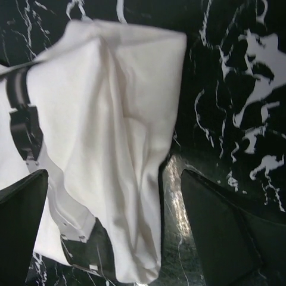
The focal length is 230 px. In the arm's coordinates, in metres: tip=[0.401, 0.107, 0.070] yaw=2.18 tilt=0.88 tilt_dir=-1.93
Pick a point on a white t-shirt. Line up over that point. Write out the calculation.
White t-shirt: pixel (102, 131)
Spot straight below the gripper: (142, 162)
Offset right in the image ~ -0.029 m
Offset up in the image ~ 0.024 m
Image right, in the arm's axes = (cos(yaw), sin(yaw)) = (cos(2.18), sin(2.18)) = (-0.572, 0.820)
Image up, in the arm's axes = (-sin(yaw), cos(yaw)) = (-0.820, -0.572)
Move = offset right * image right + offset up * image up = -0.029 * (-0.572, 0.820) + 0.024 * (-0.820, -0.572) = (-0.003, -0.038) m
Goal = tip + move = (0.401, 0.107) + (-0.003, -0.038) = (0.398, 0.069) m
Distance to move = sqrt((-0.003)**2 + (-0.038)**2) = 0.038 m
Lined up before the move (within 0.02 m)? 0.038 >= 0.02, so no
